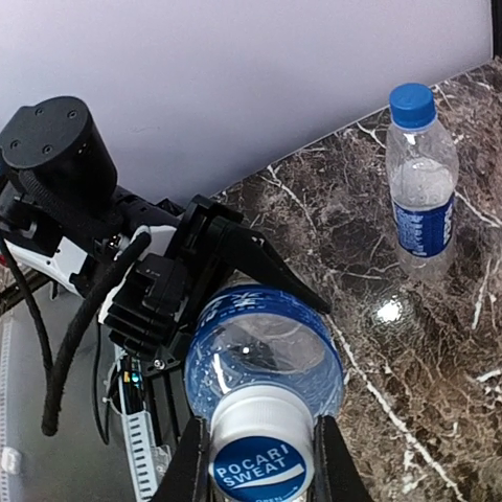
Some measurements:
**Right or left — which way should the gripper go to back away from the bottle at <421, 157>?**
left

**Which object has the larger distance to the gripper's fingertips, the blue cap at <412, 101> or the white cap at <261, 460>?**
blue cap

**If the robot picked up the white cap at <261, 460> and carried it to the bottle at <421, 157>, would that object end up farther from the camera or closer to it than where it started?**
farther

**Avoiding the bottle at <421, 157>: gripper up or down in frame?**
down

